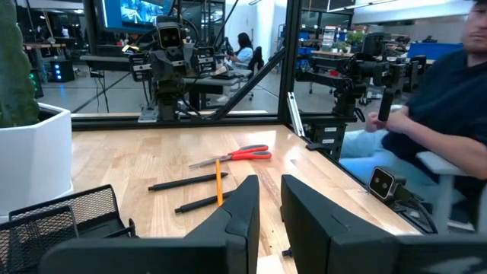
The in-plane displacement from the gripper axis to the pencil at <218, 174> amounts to 6.0 centimeters to the left and 15.8 centimeters down.
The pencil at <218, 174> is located 34.8 centimeters from the end effector's fingertips.
